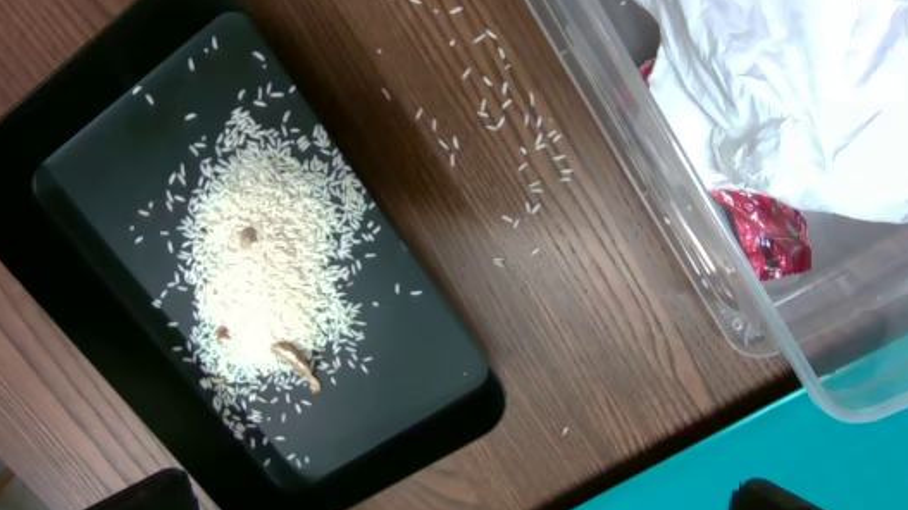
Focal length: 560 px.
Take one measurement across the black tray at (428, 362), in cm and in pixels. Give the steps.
True size ≈ 28.3 cm
Opposite edges: (62, 66), (408, 475)
Size in the image = √((408 - 62)² + (475 - 66)²) = 536 px
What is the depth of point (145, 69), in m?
0.29
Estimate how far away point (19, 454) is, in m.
0.37
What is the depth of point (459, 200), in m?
0.31
